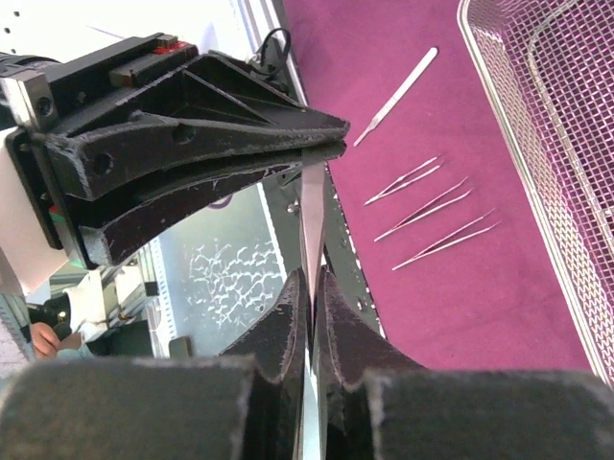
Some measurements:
Give me the direct distance from point 514,211 to point 545,107. Measure in cm. Leave out the unit.
8.3

Looking at this photo, what's the depth of point 514,211 in cm? Leave out the unit.
33.0

what's the real distance point 286,289 to point 270,336
Measure in cm. Leave out the unit.
3.4

From this vantage point, how far off is point 122,130 in cm? Leave out the unit.
14.5

How far is point 474,220 from where the picture was taken in cm? Leave out the unit.
35.4

